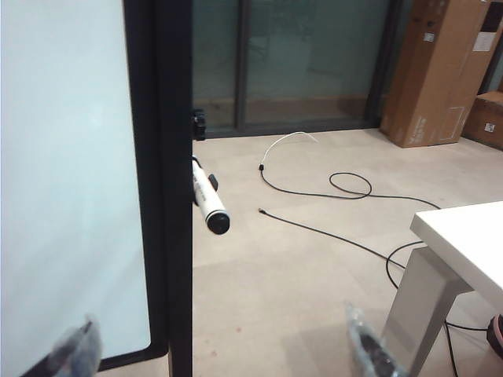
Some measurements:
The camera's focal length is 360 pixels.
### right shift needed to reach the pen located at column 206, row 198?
No

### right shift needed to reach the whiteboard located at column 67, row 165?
No

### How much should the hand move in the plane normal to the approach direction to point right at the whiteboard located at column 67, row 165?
115 mm to the left; 27 mm down

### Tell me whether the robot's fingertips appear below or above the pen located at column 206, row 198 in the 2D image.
Below

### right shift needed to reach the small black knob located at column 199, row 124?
No

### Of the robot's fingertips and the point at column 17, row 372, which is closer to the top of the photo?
The robot's fingertips

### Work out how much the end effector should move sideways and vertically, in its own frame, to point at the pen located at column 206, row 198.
28 mm to the left; 53 mm down

